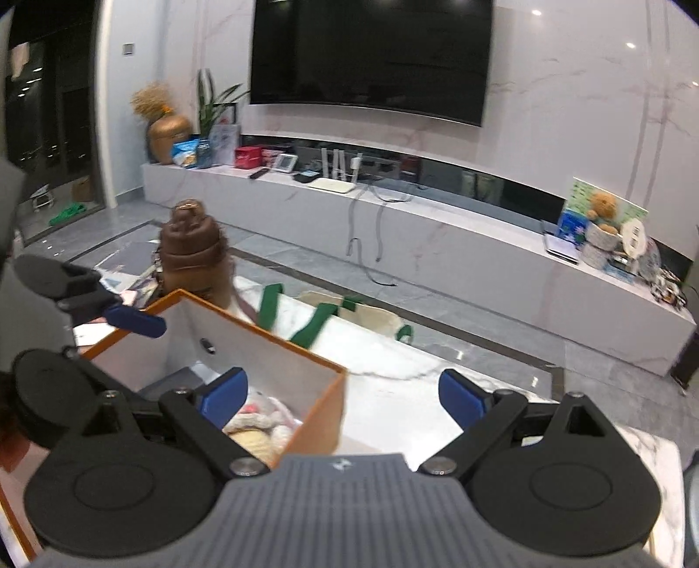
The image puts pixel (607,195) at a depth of 3.1 feet.
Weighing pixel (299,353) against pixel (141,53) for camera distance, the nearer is pixel (299,353).
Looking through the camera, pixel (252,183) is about 5.1 feet away.
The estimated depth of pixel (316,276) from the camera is 4.5 feet.
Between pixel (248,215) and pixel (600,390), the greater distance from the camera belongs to pixel (248,215).
